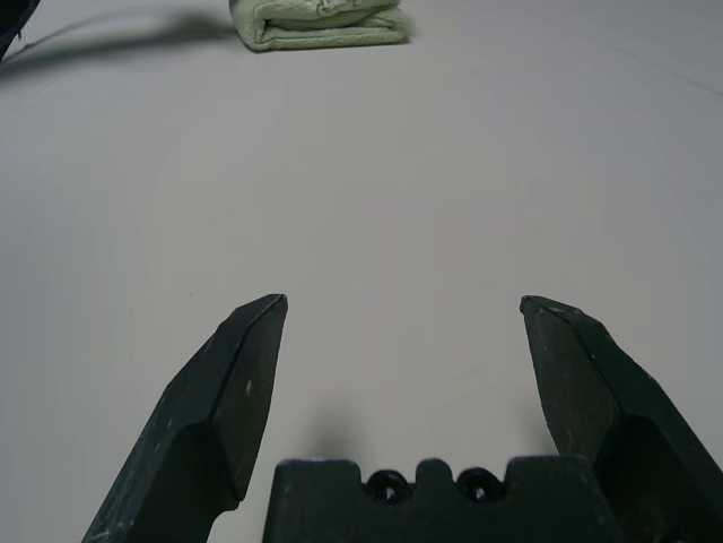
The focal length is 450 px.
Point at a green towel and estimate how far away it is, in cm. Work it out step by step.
Position in the image: (267, 23)
Opposite edges: (235, 25), (409, 25)
Apparent size = 409 - 235 = 174 px
Actual size ≈ 17.6 cm
Distance from the camera = focal length * actual size / apparent size = 450 * 17.6 / 174 = 45.5 cm
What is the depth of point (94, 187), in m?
0.248
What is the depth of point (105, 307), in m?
0.186
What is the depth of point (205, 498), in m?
0.082
